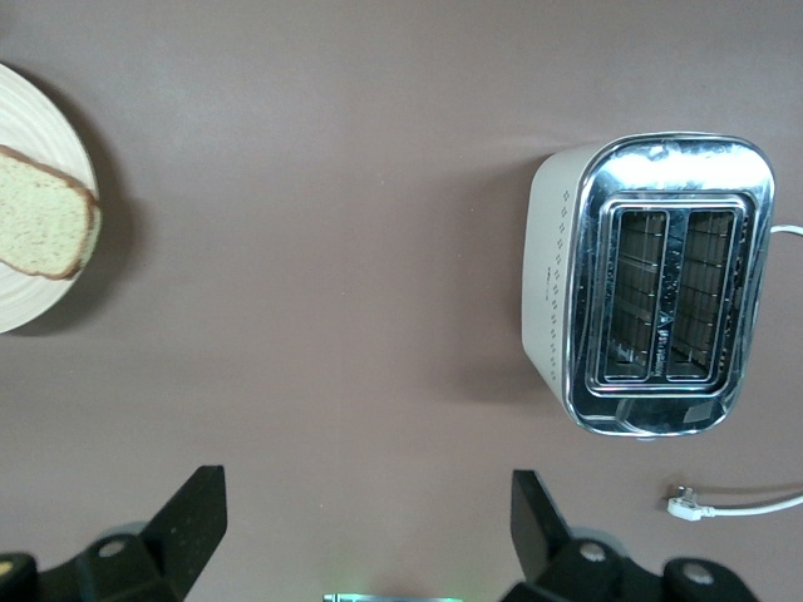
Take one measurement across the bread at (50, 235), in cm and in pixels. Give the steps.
Actual size ≈ 11.6 cm
Endpoints: (50, 168), (50, 279)
Apparent size = 279 - 168 = 111 px
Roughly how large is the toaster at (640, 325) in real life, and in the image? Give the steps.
Actual size ≈ 24.6 cm
Endpoints: (631, 435), (656, 134)
Apparent size = sqrt((656 - 631)^2 + (435 - 134)^2) = 302 px
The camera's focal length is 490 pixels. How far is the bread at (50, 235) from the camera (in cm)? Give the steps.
Depth = focal length * actual size / apparent size = 490 * 11.6 / 111 = 51.2 cm
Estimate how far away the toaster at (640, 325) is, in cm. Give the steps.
Depth = focal length * actual size / apparent size = 490 * 24.6 / 302 = 39.9 cm
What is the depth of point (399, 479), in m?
0.624
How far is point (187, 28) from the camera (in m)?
0.507
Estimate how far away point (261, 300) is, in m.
0.571
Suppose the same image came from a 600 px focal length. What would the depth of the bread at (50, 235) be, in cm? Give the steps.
Depth = focal length * actual size / apparent size = 600 * 11.6 / 111 = 62.7 cm
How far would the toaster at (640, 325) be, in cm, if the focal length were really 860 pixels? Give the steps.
Depth = focal length * actual size / apparent size = 860 * 24.6 / 302 = 70.1 cm
